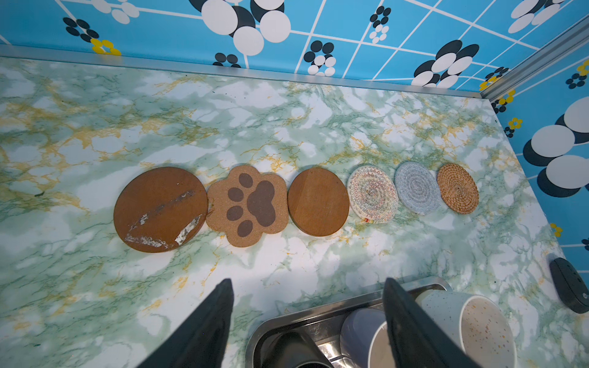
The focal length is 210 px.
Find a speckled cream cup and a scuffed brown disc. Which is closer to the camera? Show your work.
Speckled cream cup: pixel (461, 313), depth ≈ 26.1 cm
Scuffed brown disc: pixel (162, 203), depth ≈ 28.8 cm
Compare the depths: 26.1 < 28.8
Answer: speckled cream cup
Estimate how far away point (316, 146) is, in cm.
39.7
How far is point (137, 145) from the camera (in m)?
0.31
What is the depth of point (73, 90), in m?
0.31
